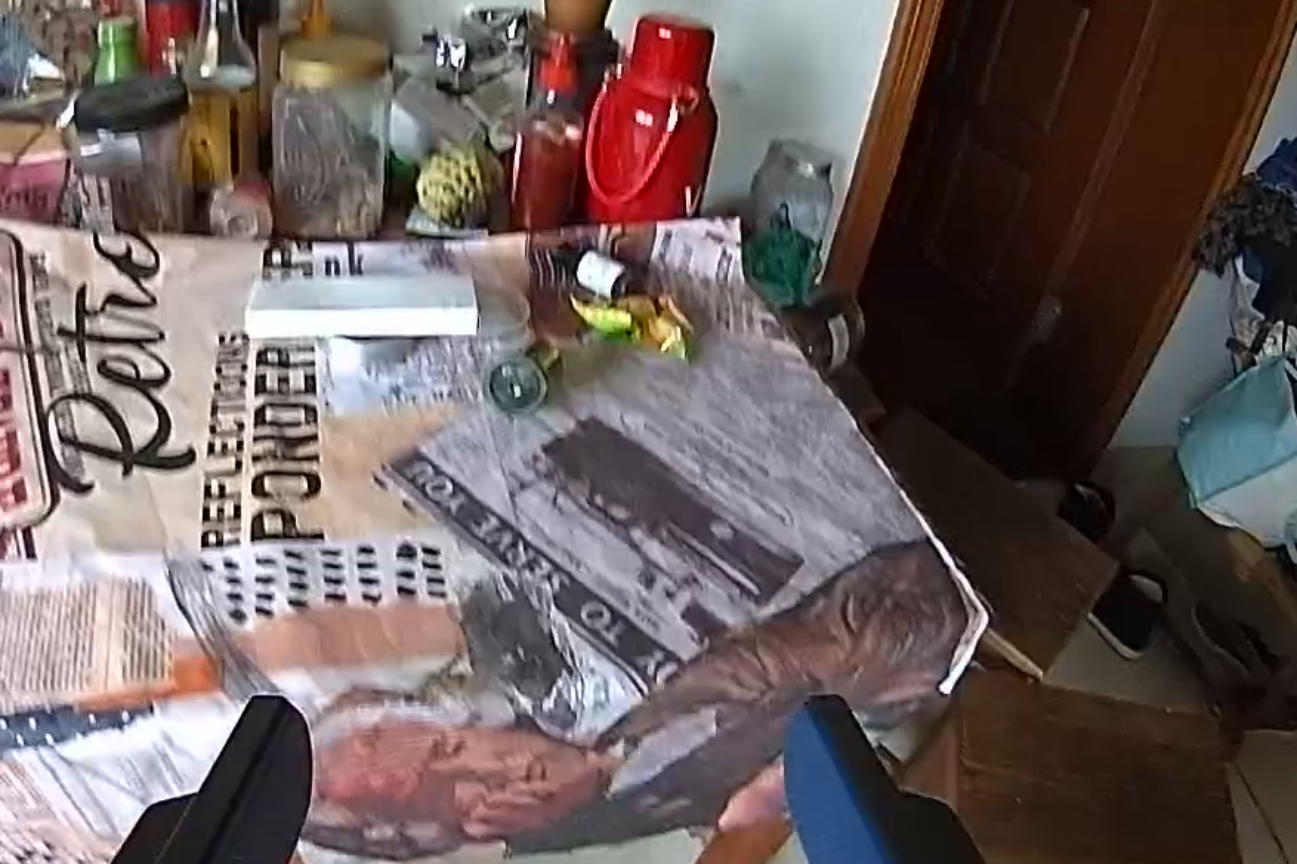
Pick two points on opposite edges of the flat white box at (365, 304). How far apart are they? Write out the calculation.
Real size: about 15.5 cm
Edge pixels: (246, 306), (476, 304)
Size in pixels = sqrt((476 - 246)^2 + (306 - 304)^2) = 230 px
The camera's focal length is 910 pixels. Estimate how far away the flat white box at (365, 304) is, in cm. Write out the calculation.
Distance from the camera = focal length * real size / size in pixels = 910 * 15.5 / 230 = 61.3 cm
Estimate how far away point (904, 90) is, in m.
1.066
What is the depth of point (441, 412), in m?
0.571
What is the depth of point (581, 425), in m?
0.575
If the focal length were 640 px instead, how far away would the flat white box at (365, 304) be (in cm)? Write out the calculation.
Distance from the camera = focal length * real size / size in pixels = 640 * 15.5 / 230 = 43.1 cm
